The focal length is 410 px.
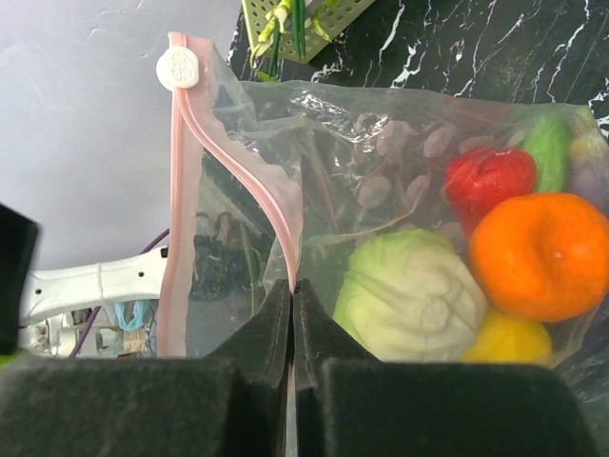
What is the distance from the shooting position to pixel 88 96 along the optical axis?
671 millimetres

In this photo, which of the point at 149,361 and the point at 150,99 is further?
the point at 150,99

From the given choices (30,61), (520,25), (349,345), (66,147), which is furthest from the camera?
(66,147)

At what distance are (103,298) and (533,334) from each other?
1.505ft

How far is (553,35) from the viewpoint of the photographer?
0.33 metres

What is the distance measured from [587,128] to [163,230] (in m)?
0.79

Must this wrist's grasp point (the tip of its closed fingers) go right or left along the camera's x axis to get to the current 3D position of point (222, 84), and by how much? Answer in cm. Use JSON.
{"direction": "left", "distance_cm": 2.9}

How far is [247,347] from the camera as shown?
0.08 m

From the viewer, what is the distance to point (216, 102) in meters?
0.16

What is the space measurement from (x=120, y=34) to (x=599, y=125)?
658 millimetres

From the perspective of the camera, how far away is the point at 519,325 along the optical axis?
25.9 cm

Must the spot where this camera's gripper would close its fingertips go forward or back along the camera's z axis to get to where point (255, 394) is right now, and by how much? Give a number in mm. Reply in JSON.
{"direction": "back", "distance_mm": 106}

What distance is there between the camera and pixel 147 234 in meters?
0.88

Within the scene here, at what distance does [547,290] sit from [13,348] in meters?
0.26

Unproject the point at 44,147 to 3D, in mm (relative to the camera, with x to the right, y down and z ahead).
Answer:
(-433, -135, 675)

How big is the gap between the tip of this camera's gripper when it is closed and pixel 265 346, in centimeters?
6.5

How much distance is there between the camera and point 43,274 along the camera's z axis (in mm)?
494

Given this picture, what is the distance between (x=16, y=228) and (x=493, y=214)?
265 mm

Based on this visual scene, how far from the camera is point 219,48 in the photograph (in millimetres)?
744

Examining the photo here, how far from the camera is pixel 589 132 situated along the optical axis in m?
0.31

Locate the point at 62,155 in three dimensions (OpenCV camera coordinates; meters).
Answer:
(-0.416, -0.125, 0.698)

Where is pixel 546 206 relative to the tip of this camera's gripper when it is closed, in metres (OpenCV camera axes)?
(0.156, -0.035, 0.110)

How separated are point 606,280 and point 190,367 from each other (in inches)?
11.23

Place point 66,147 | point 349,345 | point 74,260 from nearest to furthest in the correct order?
point 349,345 < point 66,147 < point 74,260

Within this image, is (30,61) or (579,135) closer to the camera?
(579,135)

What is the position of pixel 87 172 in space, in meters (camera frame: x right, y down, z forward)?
(-0.393, -0.101, 0.736)

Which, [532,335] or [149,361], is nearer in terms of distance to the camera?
[149,361]
